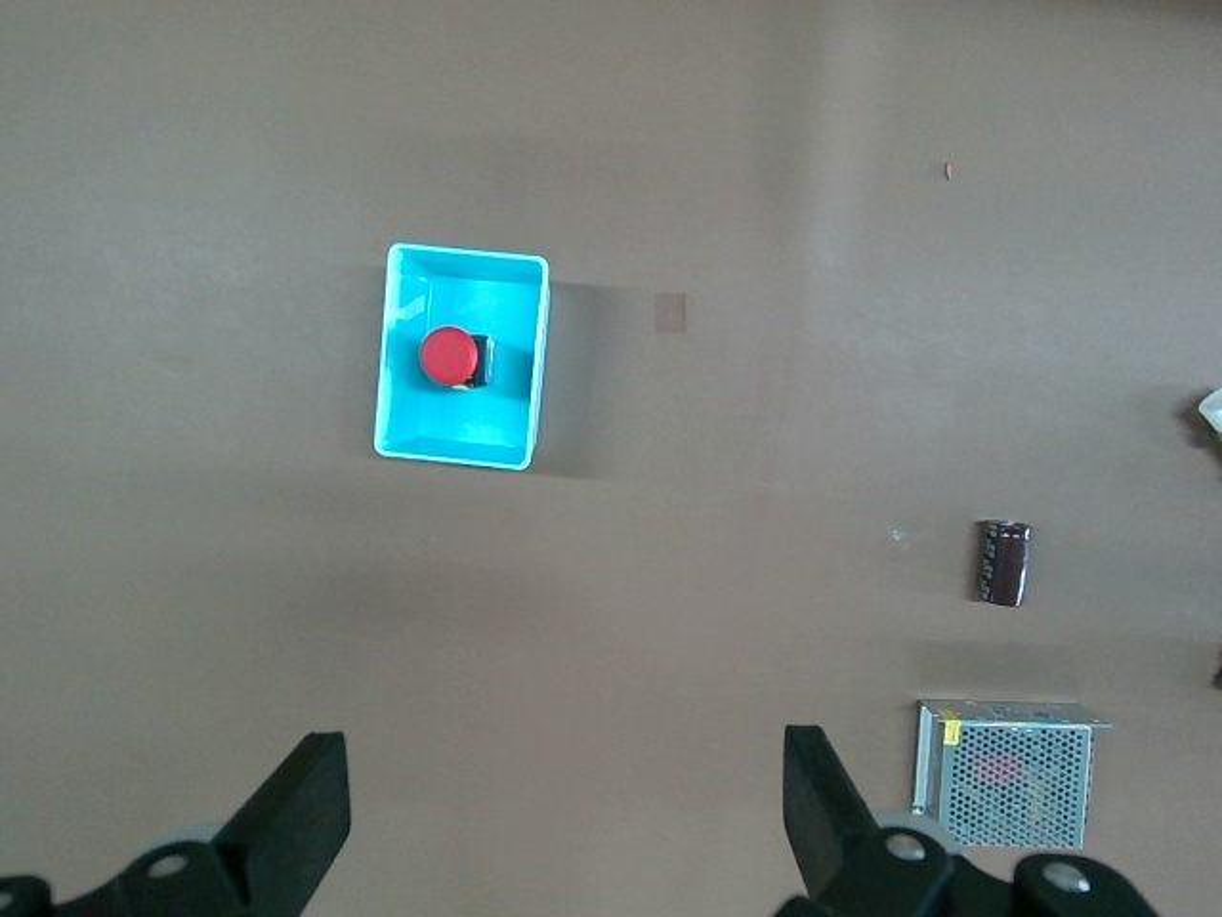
- Can the hand, opened 7.2 centimetres, get around the red button?
- yes
- Need depth of the red button from the camera. Report lengths in centimetres.
- approximately 49.3 centimetres
